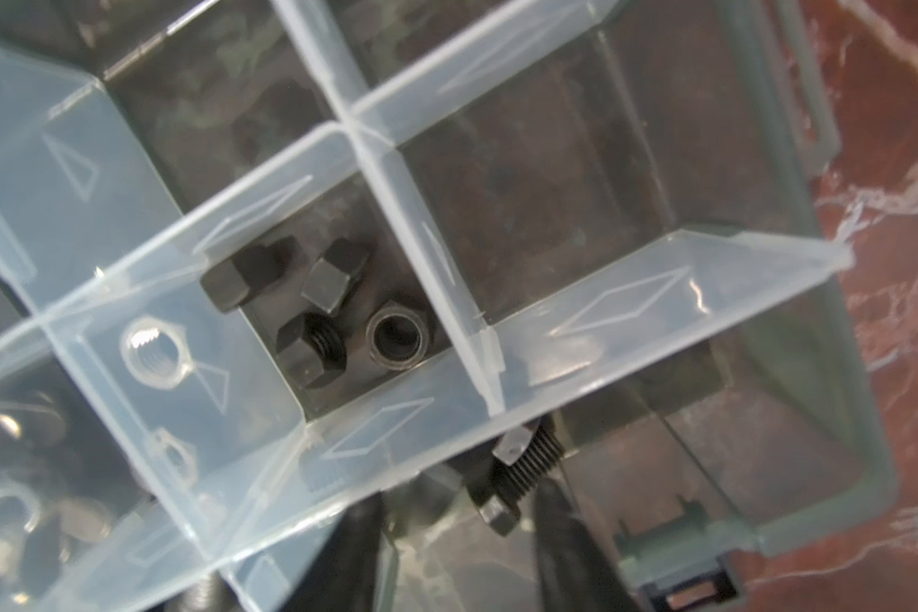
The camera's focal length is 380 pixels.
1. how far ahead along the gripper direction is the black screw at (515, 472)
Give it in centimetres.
roughly 2.3 centimetres
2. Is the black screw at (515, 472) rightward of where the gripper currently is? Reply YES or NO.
YES
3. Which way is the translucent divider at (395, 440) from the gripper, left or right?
left
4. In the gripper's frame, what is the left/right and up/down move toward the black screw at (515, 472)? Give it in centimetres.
right 1.9 centimetres; down 2.3 centimetres
